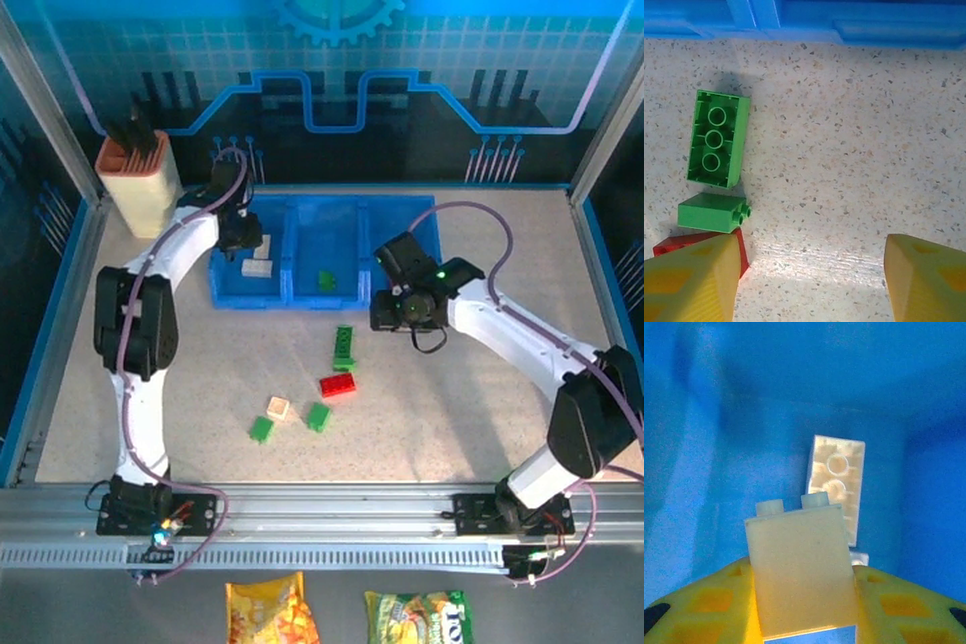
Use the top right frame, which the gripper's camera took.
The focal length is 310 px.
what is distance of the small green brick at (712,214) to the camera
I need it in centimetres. about 20.4 cm
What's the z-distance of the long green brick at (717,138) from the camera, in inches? about 8.5 in
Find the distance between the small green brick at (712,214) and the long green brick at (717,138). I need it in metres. about 0.052 m
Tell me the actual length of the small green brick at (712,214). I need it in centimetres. about 4.8 cm
